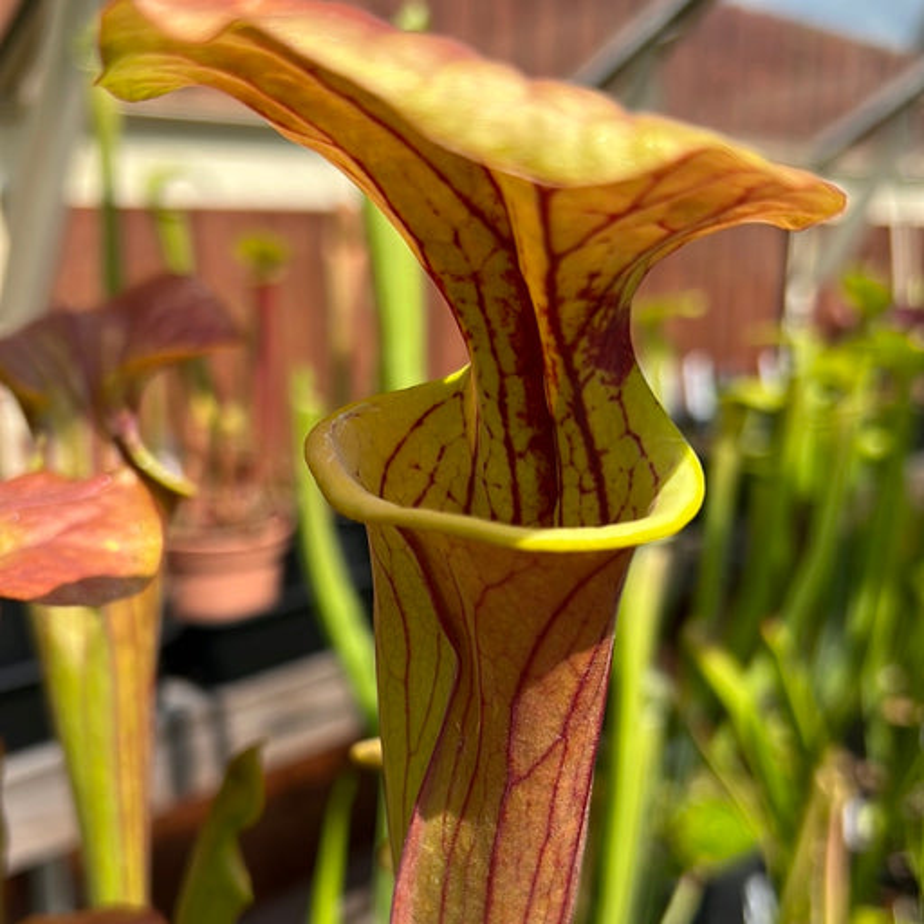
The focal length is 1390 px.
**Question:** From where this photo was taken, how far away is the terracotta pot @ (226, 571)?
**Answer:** Around 127.6cm.

